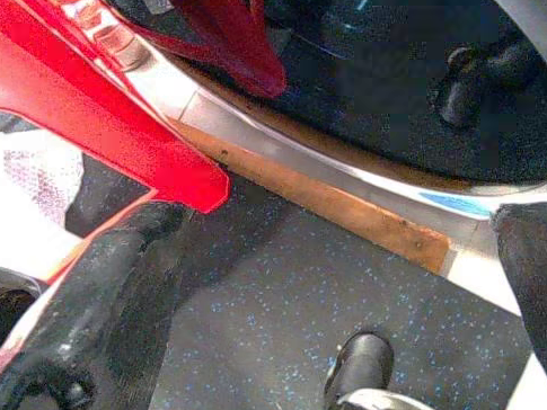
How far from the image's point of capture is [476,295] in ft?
1.97

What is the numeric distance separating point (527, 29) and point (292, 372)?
0.53 meters

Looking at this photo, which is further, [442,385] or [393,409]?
[442,385]

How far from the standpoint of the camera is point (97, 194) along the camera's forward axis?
2.237ft

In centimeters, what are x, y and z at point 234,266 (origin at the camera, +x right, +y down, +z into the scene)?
(-5.6, 8.7, 63.7)

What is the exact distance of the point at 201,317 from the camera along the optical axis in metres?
0.63

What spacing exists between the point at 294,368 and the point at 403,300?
17.1 cm

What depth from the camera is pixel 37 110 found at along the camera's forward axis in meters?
0.34

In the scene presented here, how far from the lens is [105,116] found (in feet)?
1.28

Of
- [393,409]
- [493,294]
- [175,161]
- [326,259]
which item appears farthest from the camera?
[493,294]

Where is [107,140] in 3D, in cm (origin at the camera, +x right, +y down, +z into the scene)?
(-15.4, -6.0, 41.4)

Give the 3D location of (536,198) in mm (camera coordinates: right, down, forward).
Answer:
(208, -5, 359)

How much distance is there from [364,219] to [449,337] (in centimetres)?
20.1

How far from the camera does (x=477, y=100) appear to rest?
1.759 feet

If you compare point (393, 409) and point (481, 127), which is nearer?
point (393, 409)

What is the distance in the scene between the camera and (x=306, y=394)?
0.60 metres

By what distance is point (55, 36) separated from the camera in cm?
32.4

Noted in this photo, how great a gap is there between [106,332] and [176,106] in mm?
853

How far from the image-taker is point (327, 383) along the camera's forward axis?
59.7 centimetres

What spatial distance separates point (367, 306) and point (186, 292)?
251mm

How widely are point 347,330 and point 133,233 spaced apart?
0.57m

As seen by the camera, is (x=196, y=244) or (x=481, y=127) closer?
(x=481, y=127)

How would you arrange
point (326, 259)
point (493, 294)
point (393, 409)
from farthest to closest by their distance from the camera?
point (493, 294) → point (326, 259) → point (393, 409)
